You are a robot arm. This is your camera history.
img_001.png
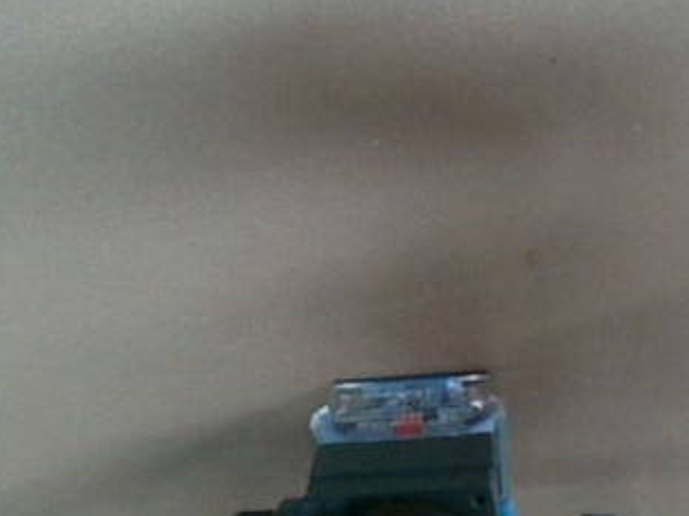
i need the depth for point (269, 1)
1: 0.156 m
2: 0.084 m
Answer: 1
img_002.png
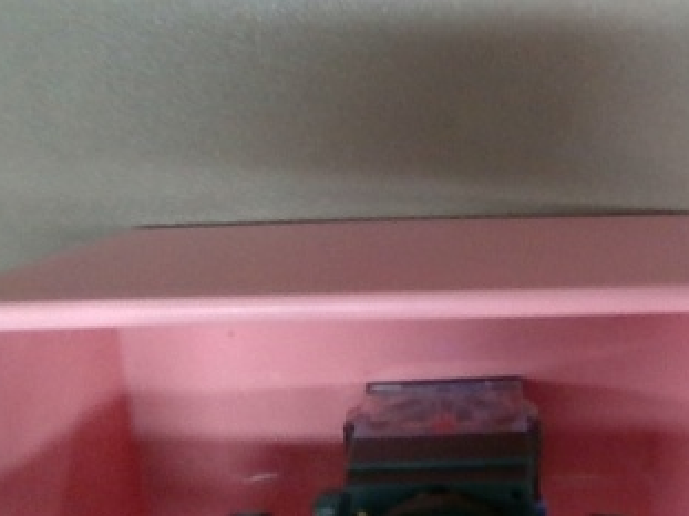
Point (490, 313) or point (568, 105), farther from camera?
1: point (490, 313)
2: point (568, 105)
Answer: 2
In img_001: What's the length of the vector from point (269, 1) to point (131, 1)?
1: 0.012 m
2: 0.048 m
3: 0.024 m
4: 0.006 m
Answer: 3
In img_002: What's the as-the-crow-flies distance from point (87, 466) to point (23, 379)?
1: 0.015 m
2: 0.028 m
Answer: 2
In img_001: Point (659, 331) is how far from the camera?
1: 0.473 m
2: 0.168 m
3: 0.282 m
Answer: 2
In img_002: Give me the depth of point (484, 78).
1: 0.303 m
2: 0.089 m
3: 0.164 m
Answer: 3
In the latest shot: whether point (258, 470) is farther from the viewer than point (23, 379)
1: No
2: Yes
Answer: 2
